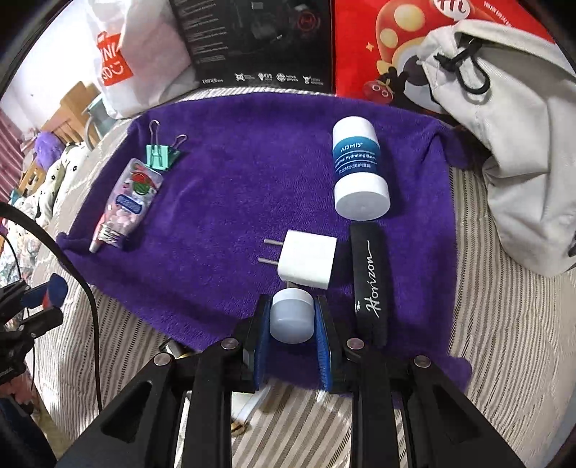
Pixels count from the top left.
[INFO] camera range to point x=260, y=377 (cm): 7
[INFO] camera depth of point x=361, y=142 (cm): 13
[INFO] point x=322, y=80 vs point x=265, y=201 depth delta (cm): 5
